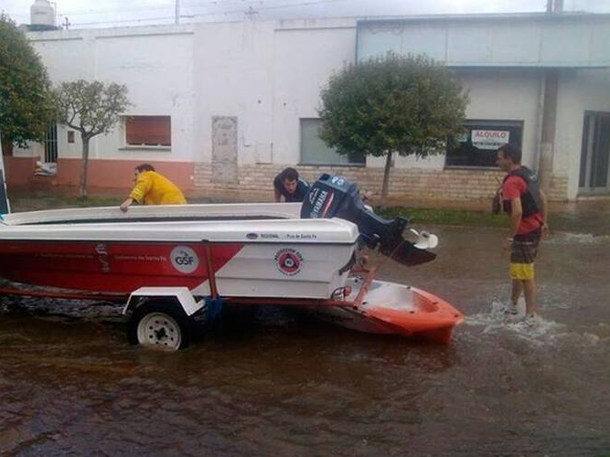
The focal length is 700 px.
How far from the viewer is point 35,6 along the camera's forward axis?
2437cm

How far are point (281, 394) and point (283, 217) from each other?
7.65ft

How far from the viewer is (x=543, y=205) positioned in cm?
696

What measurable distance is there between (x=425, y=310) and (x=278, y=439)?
2413 mm

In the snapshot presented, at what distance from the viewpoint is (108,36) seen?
21481 mm

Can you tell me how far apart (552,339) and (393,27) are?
1321 cm

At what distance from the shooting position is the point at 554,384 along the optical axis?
5338mm

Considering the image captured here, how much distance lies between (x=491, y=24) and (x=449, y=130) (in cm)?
415

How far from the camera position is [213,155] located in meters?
20.8

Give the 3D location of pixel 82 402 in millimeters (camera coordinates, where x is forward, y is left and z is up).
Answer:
(4921, 1560, -1223)

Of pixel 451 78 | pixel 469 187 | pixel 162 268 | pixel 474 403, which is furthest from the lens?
pixel 469 187

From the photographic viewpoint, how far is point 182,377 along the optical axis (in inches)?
214

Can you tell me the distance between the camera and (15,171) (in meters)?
23.3

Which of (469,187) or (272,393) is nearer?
(272,393)

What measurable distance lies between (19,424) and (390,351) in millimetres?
3006

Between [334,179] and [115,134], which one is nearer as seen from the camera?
[334,179]

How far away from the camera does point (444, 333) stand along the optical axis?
6092 mm

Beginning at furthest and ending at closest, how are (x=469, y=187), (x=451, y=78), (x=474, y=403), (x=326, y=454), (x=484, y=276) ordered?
(x=469, y=187)
(x=451, y=78)
(x=484, y=276)
(x=474, y=403)
(x=326, y=454)

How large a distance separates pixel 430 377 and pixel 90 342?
306 centimetres

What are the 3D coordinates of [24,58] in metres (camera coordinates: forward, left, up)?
(17.35, 6.95, 4.20)

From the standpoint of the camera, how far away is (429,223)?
14.3 meters

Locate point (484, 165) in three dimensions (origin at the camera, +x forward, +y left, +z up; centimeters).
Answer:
(1852, -471, 164)

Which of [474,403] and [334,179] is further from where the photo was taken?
[334,179]
